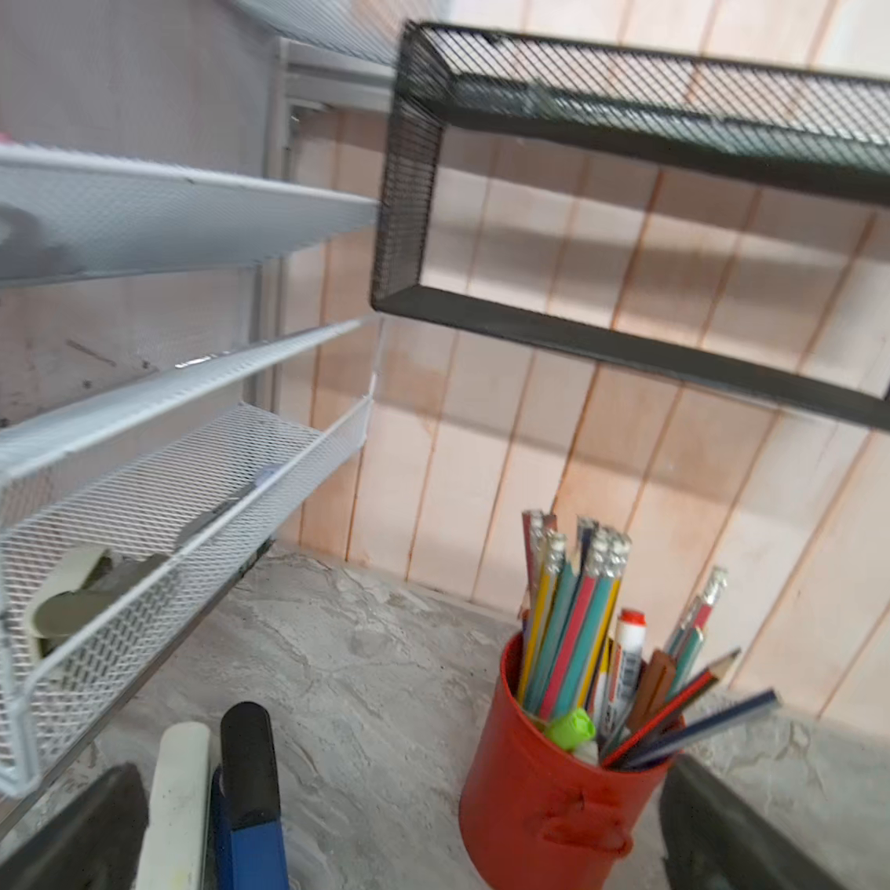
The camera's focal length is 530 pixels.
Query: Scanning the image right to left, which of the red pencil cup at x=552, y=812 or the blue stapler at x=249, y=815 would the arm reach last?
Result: the blue stapler
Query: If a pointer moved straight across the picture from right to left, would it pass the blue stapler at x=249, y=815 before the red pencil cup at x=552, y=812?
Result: no
